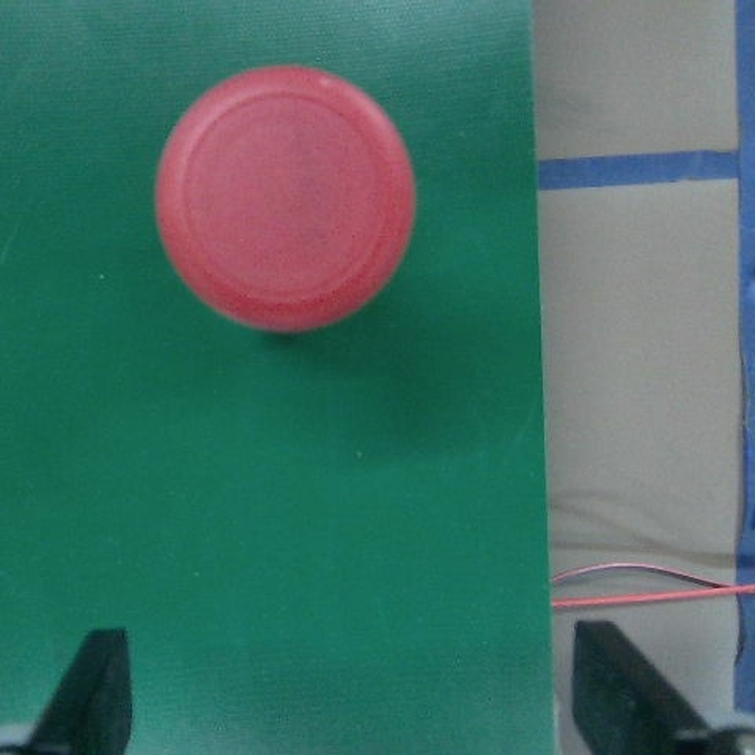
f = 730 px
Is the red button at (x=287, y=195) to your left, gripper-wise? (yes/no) Yes.
